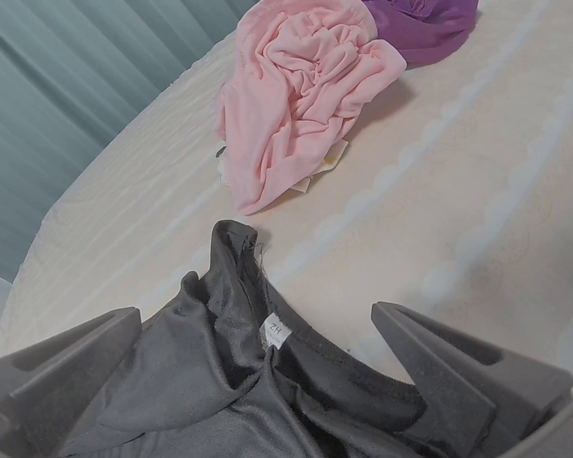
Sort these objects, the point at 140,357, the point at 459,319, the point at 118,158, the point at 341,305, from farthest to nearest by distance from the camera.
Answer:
the point at 118,158, the point at 140,357, the point at 341,305, the point at 459,319

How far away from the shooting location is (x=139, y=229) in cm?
33.8

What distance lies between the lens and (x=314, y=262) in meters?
0.180

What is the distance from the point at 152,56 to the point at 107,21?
0.318 metres

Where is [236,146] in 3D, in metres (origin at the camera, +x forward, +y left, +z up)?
(0.217, 0.045, 0.073)

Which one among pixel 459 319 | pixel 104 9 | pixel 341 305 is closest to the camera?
pixel 459 319

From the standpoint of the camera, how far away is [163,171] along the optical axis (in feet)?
1.314

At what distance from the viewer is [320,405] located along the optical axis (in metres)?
0.122

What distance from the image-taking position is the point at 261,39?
0.204 metres

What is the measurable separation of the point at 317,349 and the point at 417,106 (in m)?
0.208

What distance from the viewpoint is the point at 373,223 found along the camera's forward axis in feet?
0.566

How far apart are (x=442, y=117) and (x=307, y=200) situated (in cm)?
13.3

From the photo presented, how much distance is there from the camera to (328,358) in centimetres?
14.1

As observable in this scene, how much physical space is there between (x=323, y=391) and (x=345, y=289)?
0.061 meters

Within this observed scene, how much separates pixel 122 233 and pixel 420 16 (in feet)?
1.639

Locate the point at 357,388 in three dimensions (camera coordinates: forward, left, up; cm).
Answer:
(12.4, -3.8, -8.4)

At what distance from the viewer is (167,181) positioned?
36.9cm

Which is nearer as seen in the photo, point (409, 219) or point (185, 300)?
point (409, 219)

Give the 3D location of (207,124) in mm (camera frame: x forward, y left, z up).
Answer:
(404, 137, 181)

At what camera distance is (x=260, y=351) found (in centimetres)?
15.3

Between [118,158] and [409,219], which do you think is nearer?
[409,219]

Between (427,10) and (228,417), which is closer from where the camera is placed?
(228,417)

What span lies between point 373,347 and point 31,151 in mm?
1874
